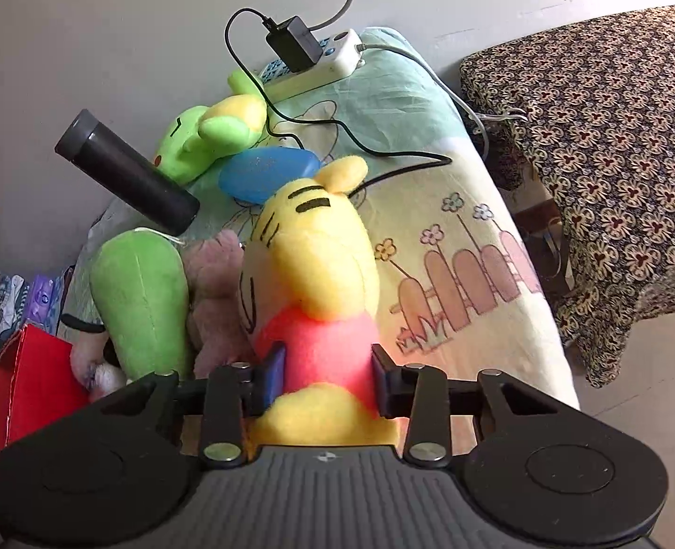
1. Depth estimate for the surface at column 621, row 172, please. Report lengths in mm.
303 mm
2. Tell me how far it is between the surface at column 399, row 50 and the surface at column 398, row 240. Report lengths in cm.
29.7 cm
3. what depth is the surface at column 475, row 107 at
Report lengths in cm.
51.2 cm
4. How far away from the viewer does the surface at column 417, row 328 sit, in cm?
22.2 cm
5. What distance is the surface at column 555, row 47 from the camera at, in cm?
42.8 cm
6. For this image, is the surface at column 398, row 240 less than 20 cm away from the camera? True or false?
false
